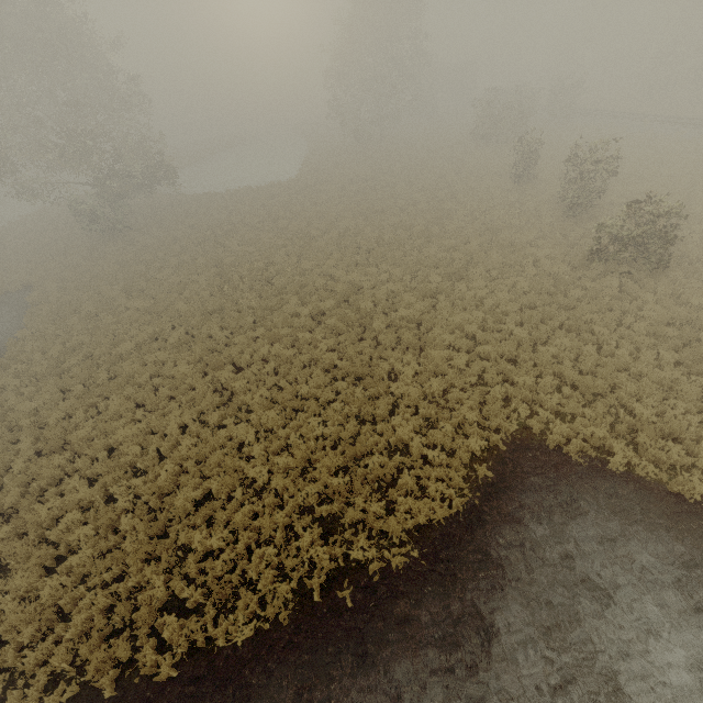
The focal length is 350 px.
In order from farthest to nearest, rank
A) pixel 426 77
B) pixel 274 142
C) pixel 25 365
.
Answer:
pixel 274 142, pixel 426 77, pixel 25 365

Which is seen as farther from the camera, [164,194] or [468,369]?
[164,194]

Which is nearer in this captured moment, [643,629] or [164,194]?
[643,629]

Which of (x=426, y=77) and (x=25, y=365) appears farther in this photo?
(x=426, y=77)

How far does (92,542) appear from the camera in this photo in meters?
9.48

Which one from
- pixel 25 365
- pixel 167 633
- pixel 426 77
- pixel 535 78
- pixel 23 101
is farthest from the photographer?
pixel 535 78

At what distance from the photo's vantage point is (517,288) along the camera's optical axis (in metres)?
15.3

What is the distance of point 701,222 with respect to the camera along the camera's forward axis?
17172mm

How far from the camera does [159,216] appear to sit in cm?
3172

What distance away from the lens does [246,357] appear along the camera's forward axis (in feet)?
47.4

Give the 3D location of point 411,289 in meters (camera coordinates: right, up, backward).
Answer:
(2.94, 3.04, -17.23)

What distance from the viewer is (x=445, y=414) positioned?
10852 millimetres

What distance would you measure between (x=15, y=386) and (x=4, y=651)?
11870 mm

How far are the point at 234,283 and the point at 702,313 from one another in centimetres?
2053

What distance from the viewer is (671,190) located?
20781 millimetres

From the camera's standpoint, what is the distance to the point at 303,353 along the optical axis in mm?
14445

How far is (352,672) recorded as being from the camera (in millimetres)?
6938

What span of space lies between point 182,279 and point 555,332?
20.2 m

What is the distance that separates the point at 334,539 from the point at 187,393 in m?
8.49
